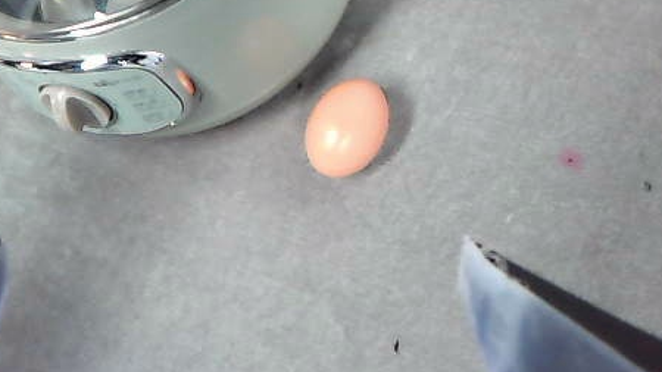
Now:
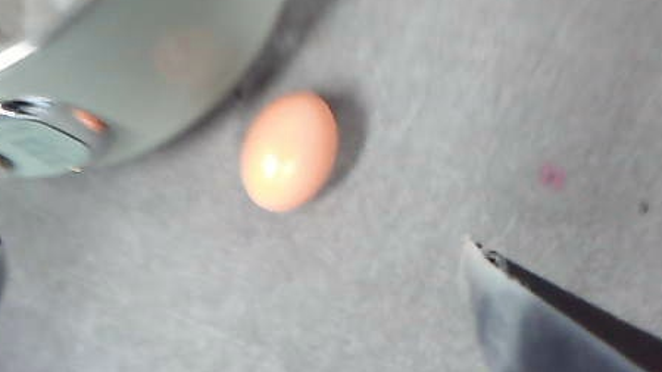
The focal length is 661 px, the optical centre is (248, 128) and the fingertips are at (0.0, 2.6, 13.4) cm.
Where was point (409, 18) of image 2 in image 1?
[452, 28]
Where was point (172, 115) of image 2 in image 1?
[250, 89]
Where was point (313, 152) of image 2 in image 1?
[368, 129]
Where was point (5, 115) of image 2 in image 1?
[120, 65]
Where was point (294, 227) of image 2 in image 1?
[346, 195]
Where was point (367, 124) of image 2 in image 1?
[412, 112]
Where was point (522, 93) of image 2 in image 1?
[548, 92]
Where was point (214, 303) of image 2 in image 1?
[271, 257]
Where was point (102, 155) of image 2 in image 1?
[188, 117]
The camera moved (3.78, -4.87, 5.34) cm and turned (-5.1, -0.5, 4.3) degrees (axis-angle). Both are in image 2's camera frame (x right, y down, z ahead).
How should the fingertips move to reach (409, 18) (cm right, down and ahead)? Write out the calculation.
Same point in image 1: (452, 28)
Lens distortion: small
Corrected for the turn = (452, 28) rotated by (5.1, 0.5, -4.3) degrees = (452, -49)
Disparity in y = -49 - 18 = -67 px
Pixels from centre = -49 - 128 = -177 px
Depth = (focal length · move down - pixels from centre · move ahead) / disparity = (661 · (-4.87) - (-177) · 5.34) / (-67) = (-3219.07 - (-945.18)) / (-67) = -2273.89 / (-67) = 33.9 cm
Right of the camera = (x - centre x) · depth / focal length = (409 - 248) · 33.9 / 661 = 8.3 cm
Down from the camera = (y - centre y) · depth / focal length = (18 - 128) · 33.9 / 661 = -5.6 cm
Offset = (right, down, depth) - fingertips = (8.3, -5.6, 33.9) - (0.0, 2.6, 13.4) = (8.3, -8.2, 20.5) cm
Is that point where the fingertips would close? no
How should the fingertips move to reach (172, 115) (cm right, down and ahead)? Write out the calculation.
Same point in image 1: (250, 89)
Lens distortion: small
Corrected for the turn = (250, 89) rotated by (5.1, 0.5, -4.3) degrees = (251, 29)
Disparity in y = 29 - 115 = -86 px
Pixels from centre = 29 - 128 = -99 px
Depth = (focal length · move down - pixels from centre · move ahead) / disparity = (661 · (-4.87) - (-99) · 5.34) / (-86) = (-3219.07 - (-528.66)) / (-86) = -2690.41 / (-86) = 31.3 cm
Right of the camera = (x - centre x) · depth / focal length = (172 - 248) · 31.3 / 661 = -3.6 cm
Down from the camera = (y - centre y) · depth / focal length = (115 - 128) · 31.3 / 661 = -0.6 cm
Offset = (right, down, depth) - fingertips = (-3.6, -0.6, 31.3) - (0.0, 2.6, 13.4) = (-3.6, -3.2, 17.9) cm
Is that point where the fingertips would close? no
